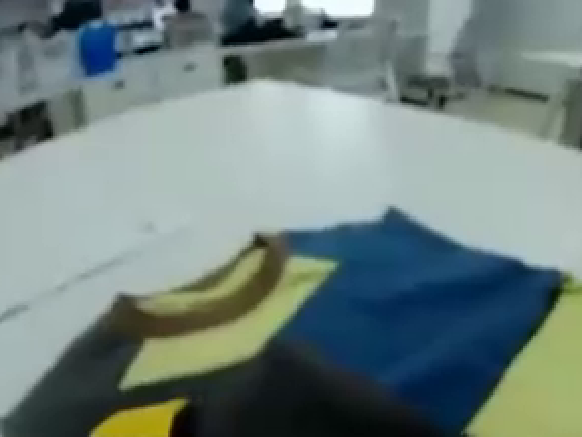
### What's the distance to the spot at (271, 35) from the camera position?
2534 millimeters

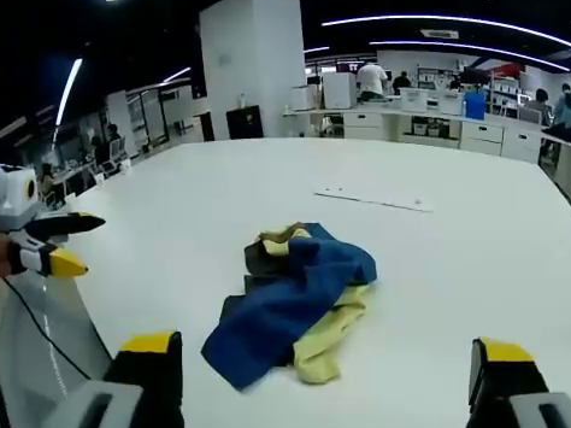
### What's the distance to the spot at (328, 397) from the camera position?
206 millimeters

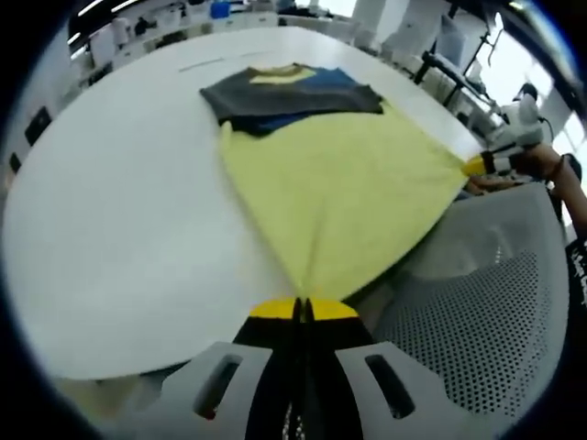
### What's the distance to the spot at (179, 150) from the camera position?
201 millimeters

